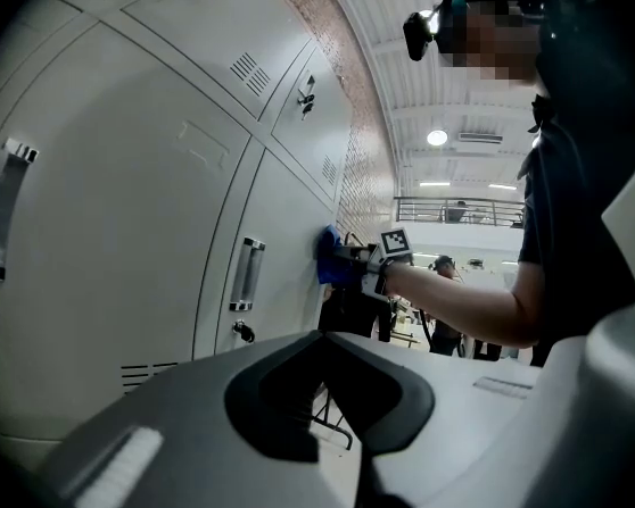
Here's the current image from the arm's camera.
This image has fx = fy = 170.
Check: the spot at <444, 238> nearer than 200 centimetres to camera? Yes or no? No
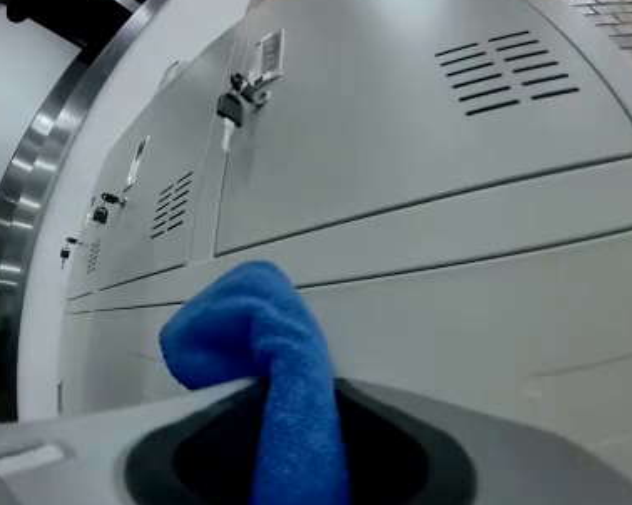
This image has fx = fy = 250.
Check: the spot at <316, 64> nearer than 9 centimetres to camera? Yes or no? No
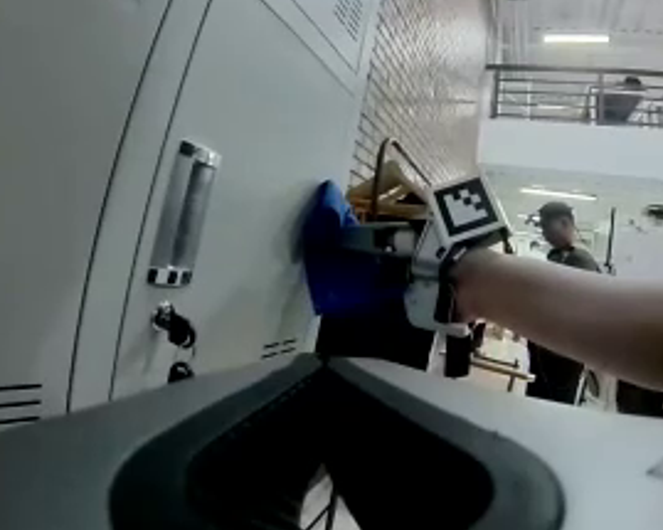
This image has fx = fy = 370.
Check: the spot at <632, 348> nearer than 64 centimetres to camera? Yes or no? Yes
